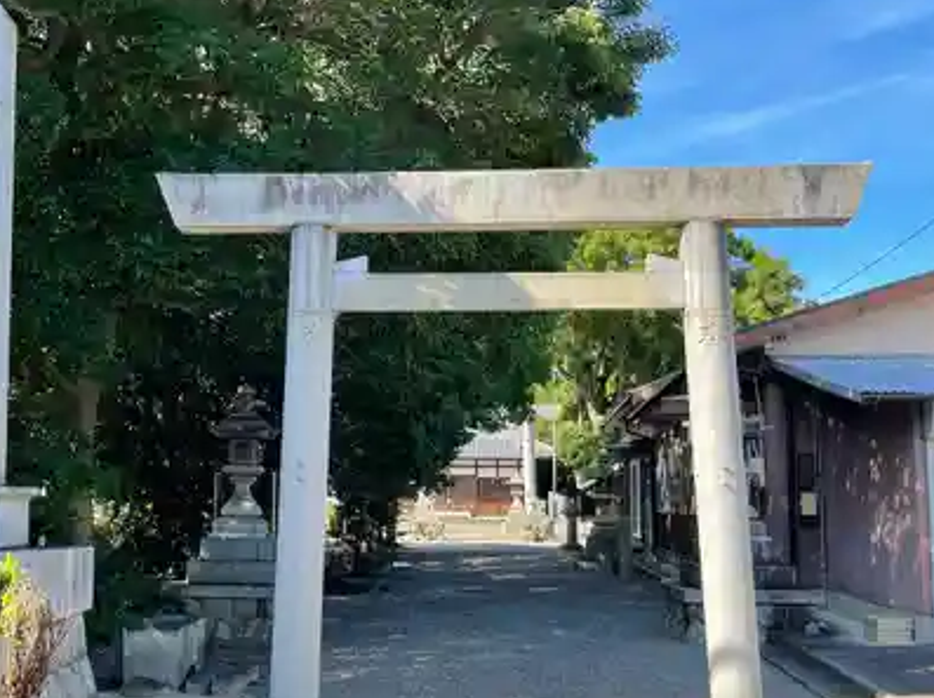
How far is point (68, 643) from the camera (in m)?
8.57
